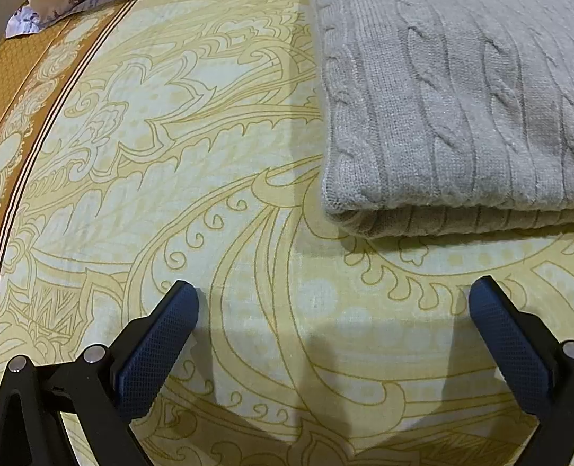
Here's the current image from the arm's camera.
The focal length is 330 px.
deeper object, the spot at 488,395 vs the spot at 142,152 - the spot at 142,152
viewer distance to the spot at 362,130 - 88 mm
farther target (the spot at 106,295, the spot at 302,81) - the spot at 302,81
